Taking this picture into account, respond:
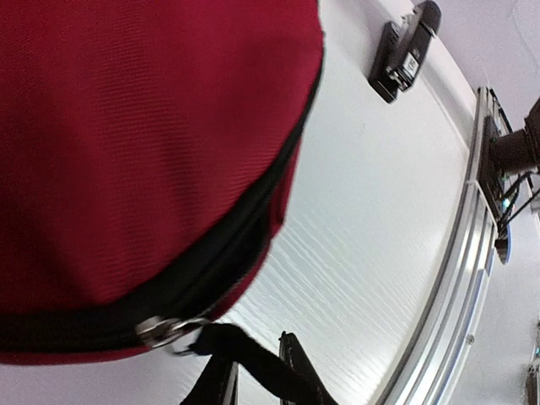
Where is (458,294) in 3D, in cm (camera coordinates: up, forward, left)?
(-9.4, 22.1, -18.8)

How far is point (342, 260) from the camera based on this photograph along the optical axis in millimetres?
176

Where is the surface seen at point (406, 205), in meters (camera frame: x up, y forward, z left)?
(-0.007, 0.221, -0.121)

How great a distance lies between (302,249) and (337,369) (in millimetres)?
84

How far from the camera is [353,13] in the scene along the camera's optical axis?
263 millimetres

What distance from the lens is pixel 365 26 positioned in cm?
26.7

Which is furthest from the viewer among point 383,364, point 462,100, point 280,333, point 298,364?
point 462,100

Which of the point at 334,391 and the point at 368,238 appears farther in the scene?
the point at 368,238

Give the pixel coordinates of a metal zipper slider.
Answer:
(164, 329)

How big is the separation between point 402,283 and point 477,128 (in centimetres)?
33.2

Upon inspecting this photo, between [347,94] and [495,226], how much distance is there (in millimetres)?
289

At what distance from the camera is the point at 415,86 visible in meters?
0.286

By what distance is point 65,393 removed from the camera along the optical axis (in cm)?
8.9

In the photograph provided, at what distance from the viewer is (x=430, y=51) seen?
35.0cm

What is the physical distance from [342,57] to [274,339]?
0.228 m

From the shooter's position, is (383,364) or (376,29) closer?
(383,364)

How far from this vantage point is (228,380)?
0.208 feet

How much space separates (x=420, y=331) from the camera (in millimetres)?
196
